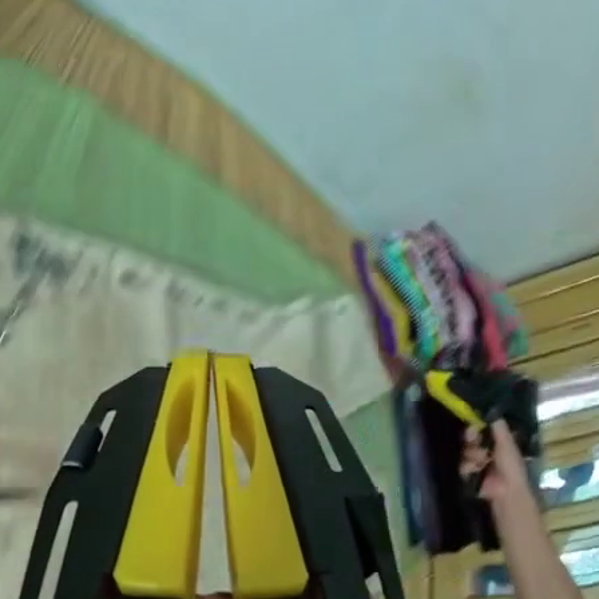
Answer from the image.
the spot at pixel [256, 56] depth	79.3 cm
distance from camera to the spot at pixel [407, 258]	125.9 cm
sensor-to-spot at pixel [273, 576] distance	5.6 cm
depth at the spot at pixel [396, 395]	119.6 cm
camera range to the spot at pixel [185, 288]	52.1 cm
